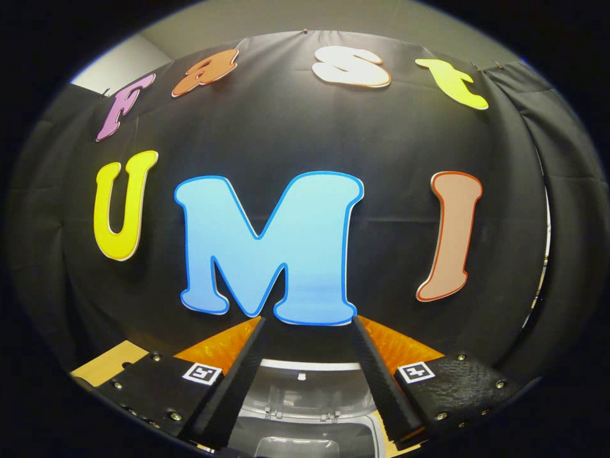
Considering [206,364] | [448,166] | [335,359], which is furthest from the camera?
[335,359]

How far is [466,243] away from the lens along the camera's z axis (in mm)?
307

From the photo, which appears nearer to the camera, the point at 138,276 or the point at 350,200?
the point at 350,200

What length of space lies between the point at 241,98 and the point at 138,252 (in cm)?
44.2

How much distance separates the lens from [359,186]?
30.2cm

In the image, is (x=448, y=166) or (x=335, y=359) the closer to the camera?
(x=448, y=166)

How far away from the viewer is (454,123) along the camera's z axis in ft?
0.97

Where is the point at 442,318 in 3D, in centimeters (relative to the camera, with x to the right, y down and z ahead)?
(29.7, 21.6, 32.1)

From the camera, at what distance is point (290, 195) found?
30.8 centimetres

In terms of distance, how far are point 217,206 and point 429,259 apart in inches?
15.20

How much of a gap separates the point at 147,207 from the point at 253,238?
0.871 feet

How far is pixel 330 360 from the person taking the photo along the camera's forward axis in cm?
33.2

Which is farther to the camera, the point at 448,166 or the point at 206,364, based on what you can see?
the point at 448,166

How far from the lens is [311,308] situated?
12.05 inches

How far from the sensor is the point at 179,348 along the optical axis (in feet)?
1.15

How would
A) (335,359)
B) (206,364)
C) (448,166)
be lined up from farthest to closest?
1. (335,359)
2. (448,166)
3. (206,364)

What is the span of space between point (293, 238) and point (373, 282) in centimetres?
15.8

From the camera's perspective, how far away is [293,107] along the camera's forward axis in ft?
1.04

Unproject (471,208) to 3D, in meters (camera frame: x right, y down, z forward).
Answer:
(0.332, -0.050, 0.301)

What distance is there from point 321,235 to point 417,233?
16.9 centimetres

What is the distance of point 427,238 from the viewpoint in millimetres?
309

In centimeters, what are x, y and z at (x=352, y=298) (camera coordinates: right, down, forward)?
(8.0, 13.3, 31.7)

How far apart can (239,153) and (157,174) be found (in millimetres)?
198
